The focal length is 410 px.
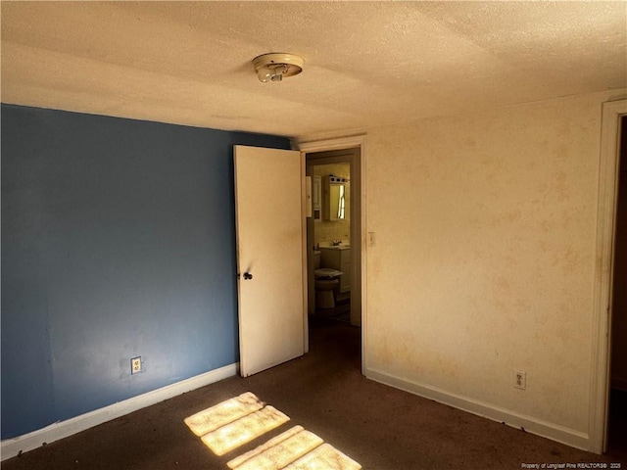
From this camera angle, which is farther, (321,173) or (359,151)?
(321,173)

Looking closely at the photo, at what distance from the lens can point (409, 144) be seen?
10.3ft

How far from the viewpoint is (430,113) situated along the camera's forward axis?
2857mm

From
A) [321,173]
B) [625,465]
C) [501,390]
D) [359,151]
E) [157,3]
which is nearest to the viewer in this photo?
[157,3]

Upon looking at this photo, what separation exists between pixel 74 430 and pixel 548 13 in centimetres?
341

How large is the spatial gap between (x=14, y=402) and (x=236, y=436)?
4.49 feet

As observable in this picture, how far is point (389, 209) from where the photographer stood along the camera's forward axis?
3295 millimetres

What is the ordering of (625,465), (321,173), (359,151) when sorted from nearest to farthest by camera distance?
(625,465)
(359,151)
(321,173)

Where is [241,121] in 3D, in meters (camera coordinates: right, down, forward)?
(-0.55, -0.87, 3.11)

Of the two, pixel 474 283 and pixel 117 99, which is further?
pixel 474 283

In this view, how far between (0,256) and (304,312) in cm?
252

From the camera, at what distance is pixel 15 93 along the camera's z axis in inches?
86.0

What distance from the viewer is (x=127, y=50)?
1585 millimetres

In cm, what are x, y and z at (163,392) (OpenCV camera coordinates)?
(-117, 122, 317)

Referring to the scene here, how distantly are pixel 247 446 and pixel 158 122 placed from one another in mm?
2353

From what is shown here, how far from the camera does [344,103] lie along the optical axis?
2.51m

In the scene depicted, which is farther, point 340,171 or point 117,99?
point 340,171

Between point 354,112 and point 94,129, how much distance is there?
5.76 ft

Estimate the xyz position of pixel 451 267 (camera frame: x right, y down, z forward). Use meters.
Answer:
(1.01, 0.24, 2.99)

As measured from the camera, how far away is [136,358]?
302 cm

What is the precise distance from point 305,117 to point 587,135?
1.77 m

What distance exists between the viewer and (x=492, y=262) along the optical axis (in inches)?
110

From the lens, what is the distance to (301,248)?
13.1 feet
